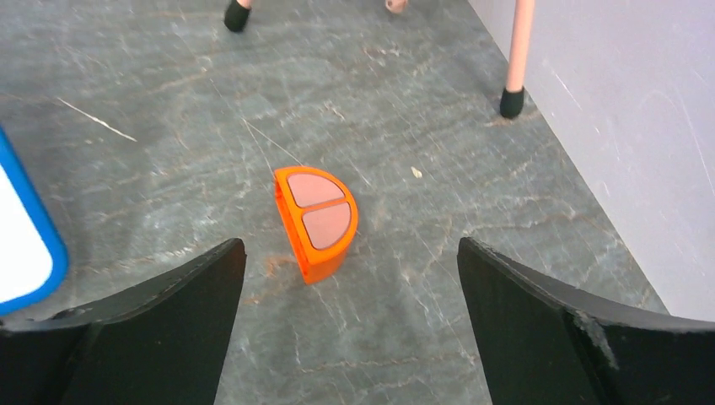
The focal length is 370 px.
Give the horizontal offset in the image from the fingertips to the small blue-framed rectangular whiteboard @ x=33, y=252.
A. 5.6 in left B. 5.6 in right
A
